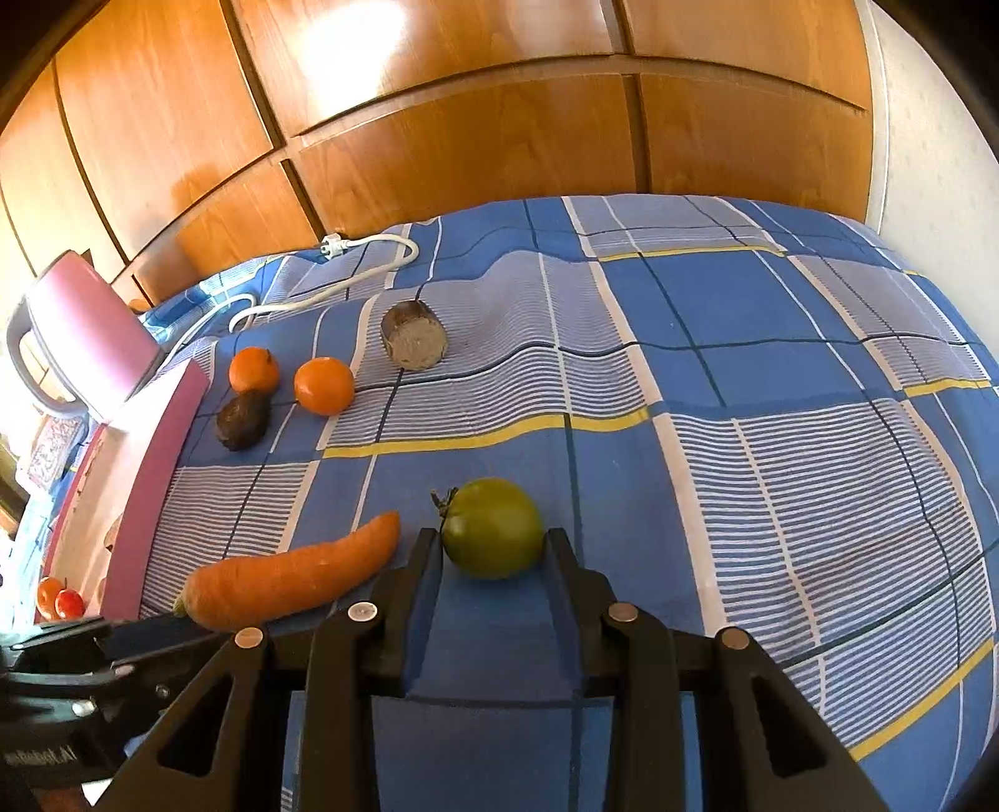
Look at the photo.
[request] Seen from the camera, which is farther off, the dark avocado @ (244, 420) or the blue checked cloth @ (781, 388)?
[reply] the dark avocado
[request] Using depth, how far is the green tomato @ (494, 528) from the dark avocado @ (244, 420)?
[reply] 179 mm
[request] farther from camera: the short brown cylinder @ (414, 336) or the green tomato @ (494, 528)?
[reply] the short brown cylinder
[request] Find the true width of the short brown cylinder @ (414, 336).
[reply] 34 mm
